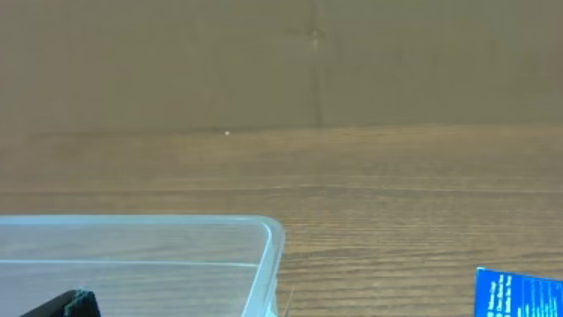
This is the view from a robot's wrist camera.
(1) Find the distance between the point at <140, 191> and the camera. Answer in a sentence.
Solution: From where the picture was taken, the point at <140, 191> is about 55.3 cm away.
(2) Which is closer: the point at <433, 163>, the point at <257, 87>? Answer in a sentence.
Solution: Comparing the point at <433, 163> with the point at <257, 87>, the nearer to the camera is the point at <433, 163>.
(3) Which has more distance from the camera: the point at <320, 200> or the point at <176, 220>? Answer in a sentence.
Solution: Of the point at <176, 220> and the point at <320, 200>, the more remote from the camera is the point at <320, 200>.
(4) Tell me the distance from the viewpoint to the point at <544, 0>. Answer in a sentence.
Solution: Measured from the camera, the point at <544, 0> is 50.8 cm away.
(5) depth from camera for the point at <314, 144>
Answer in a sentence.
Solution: Measured from the camera, the point at <314, 144> is 60.2 cm away.
